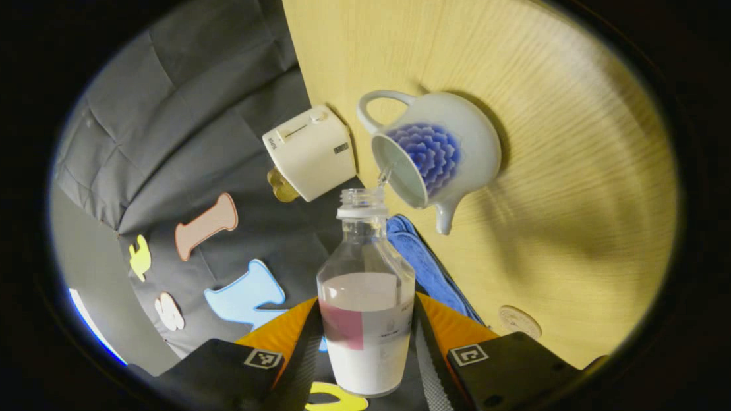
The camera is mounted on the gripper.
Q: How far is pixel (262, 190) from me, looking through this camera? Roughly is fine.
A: Approx. 24in
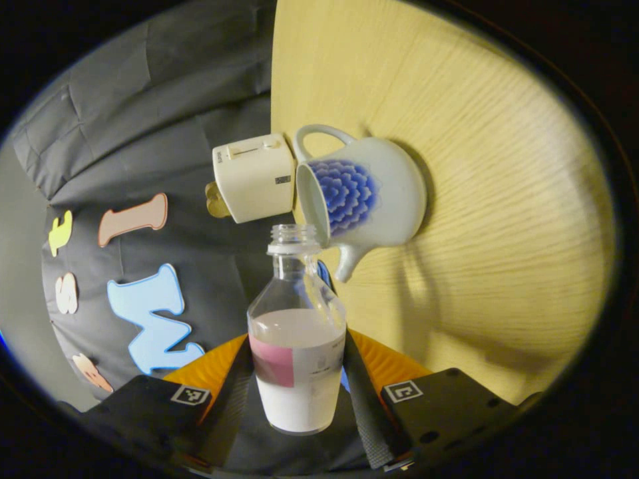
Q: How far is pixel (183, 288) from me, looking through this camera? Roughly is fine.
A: Approx. 19in
